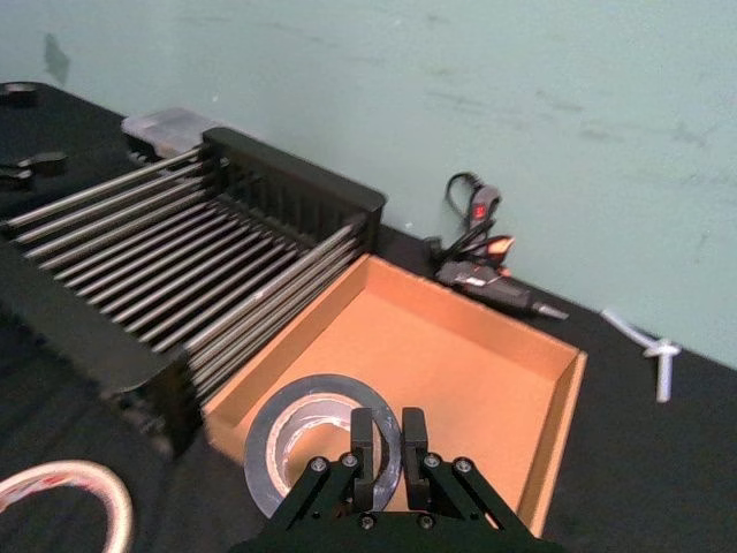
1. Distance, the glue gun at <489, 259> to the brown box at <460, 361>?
roughly 103 mm
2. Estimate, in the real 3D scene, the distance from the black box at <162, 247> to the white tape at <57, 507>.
roughly 238 mm
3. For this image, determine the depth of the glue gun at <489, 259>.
roughly 422 mm
